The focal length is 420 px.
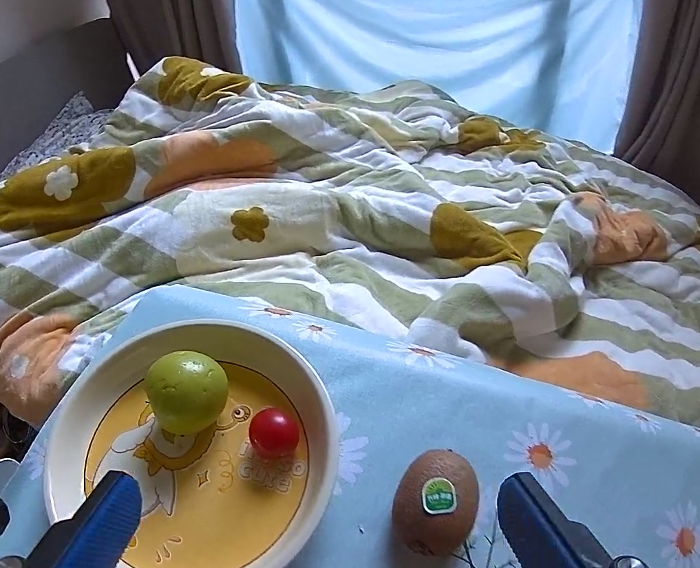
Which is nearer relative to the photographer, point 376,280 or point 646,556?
point 646,556

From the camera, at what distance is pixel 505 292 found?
50.4 cm

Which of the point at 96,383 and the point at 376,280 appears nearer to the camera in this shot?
the point at 96,383

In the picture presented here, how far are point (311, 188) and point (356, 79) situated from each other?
85.5 centimetres

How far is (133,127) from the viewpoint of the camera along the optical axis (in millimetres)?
888

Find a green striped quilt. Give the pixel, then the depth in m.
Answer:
(351, 217), 0.699 m

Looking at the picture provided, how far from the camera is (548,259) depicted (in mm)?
590

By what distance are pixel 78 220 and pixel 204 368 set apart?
686mm

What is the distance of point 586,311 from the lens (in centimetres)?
61.4

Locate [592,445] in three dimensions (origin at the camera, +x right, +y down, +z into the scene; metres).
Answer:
(0.182, 0.109, 0.257)

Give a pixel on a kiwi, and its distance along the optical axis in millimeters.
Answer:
(435, 511), 198 millimeters

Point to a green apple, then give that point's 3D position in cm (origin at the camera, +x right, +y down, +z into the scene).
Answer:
[187, 390], at (-9.7, 6.2, 23.4)

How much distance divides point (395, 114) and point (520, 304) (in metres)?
0.717

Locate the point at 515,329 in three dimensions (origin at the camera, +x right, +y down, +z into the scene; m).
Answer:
(0.210, 0.051, 0.503)

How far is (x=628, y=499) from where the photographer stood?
224 mm

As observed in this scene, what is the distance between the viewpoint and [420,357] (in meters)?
0.320

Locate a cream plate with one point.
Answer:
(327, 430)

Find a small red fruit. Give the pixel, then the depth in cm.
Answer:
[274, 432], 23.8 cm

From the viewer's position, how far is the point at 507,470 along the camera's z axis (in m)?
0.247

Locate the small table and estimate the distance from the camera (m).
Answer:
(625, 437), 0.259 m

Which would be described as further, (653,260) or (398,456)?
(653,260)

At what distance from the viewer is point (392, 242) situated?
0.685 meters

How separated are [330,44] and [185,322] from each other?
1.335 metres
